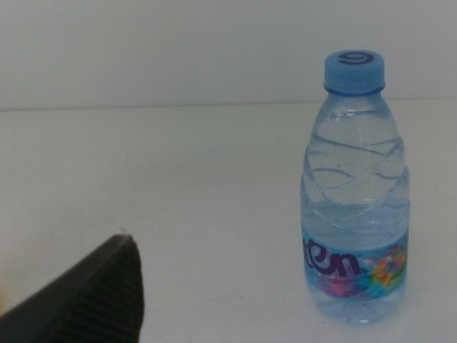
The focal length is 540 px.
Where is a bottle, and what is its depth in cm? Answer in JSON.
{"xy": [355, 184], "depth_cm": 29.7}
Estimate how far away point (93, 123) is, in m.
0.62
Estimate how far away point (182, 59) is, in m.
0.62
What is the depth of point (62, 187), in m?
0.50
